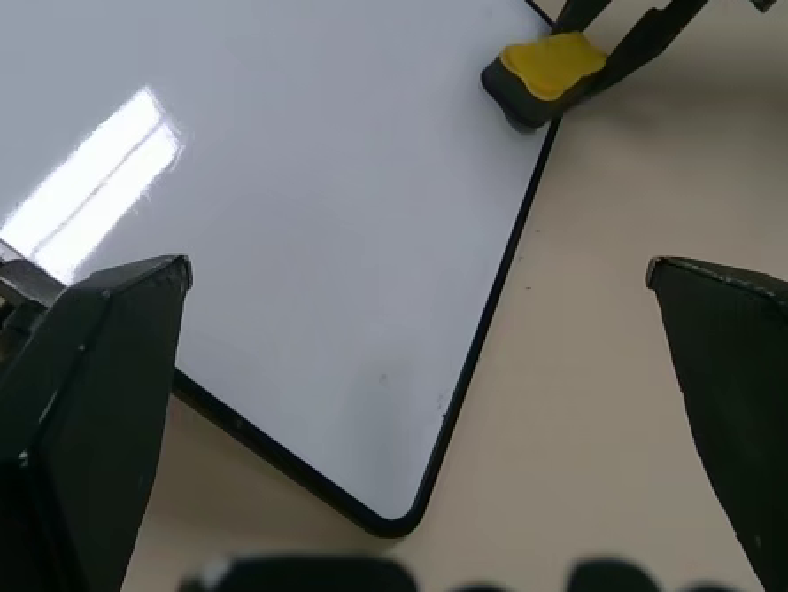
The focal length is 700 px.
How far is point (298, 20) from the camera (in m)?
0.265
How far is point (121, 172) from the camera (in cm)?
19.9
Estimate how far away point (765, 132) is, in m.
0.327
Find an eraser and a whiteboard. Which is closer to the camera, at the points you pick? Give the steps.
Eraser: pixel (551, 77), depth ≈ 31.0 cm
Whiteboard: pixel (243, 130), depth ≈ 22.9 cm
Compare the depths: 22.9 < 31.0
Answer: whiteboard
